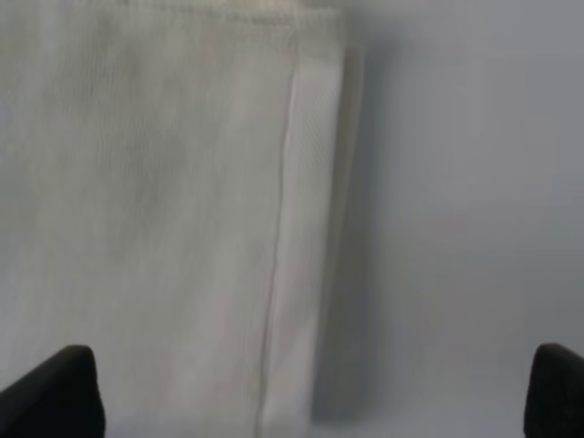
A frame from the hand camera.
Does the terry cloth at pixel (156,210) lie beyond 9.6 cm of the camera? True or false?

True.

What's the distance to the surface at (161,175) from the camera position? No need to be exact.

Along the camera's viewing axis, the surface at (161,175) is 21 cm out.

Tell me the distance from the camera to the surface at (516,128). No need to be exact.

From the lens, the surface at (516,128) is about 22 cm away.

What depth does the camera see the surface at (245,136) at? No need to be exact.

The distance from the camera to the surface at (245,136) is 21 cm.

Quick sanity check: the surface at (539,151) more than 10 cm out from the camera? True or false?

True.

